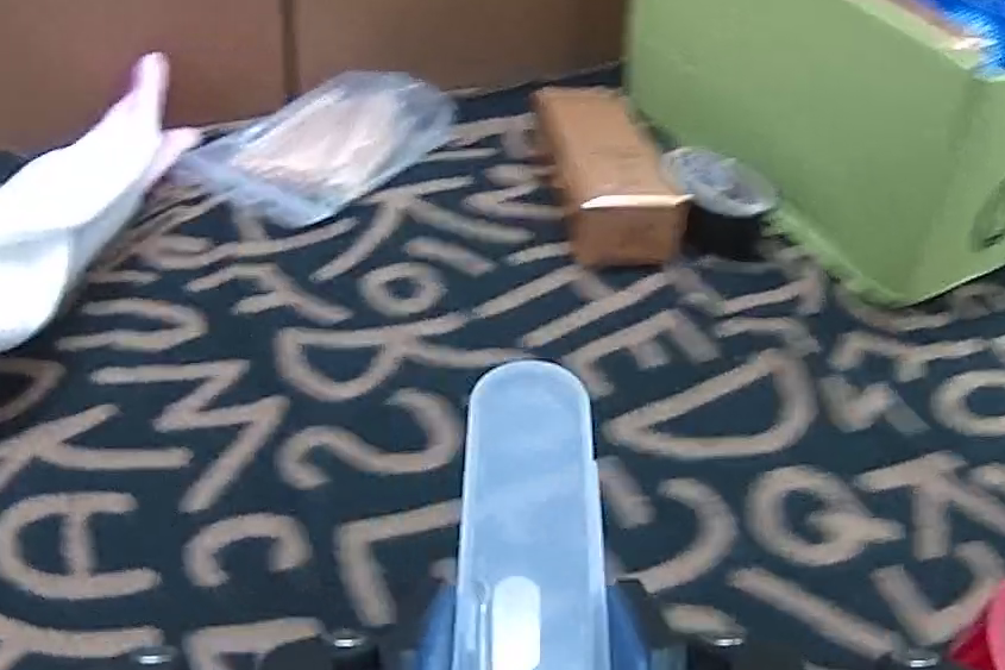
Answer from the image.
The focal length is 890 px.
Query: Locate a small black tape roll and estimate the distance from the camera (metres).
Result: (x=723, y=198), 0.282m
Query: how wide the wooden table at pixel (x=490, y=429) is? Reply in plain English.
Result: I don't see the wooden table anywhere in the frame.
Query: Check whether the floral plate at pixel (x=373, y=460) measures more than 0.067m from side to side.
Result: I don't see a floral plate.
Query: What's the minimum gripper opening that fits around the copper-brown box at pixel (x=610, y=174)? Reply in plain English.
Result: The copper-brown box at pixel (x=610, y=174): about 0.035m.
